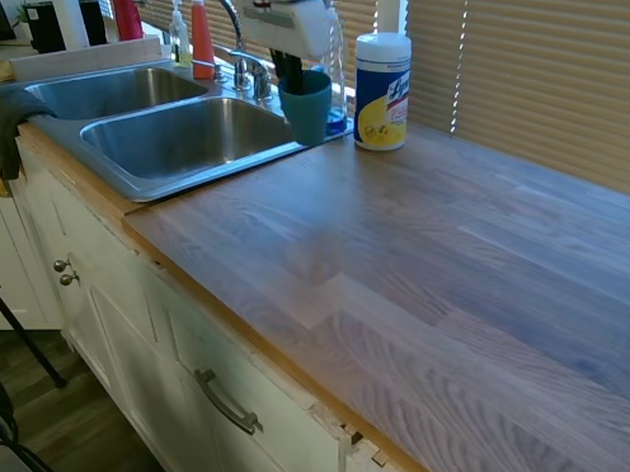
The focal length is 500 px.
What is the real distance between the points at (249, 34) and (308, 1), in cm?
16.9
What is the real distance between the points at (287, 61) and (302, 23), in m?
0.103
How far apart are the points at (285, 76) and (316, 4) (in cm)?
14.5
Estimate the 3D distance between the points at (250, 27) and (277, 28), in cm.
8.1
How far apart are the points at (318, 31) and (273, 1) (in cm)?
7.2
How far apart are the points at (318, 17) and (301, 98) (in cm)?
15.9
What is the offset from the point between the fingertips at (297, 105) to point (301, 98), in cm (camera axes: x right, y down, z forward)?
0.7, -0.9, -1.4
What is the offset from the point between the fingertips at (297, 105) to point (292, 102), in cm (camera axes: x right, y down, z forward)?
-0.6, -0.2, -1.8
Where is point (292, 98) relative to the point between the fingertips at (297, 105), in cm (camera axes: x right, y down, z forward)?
-0.6, -0.6, -2.3
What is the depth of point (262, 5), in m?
0.682
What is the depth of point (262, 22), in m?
0.726
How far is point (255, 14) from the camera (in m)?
0.735
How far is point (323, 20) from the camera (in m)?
0.651
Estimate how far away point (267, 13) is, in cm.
70.8
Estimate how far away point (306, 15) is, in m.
0.636
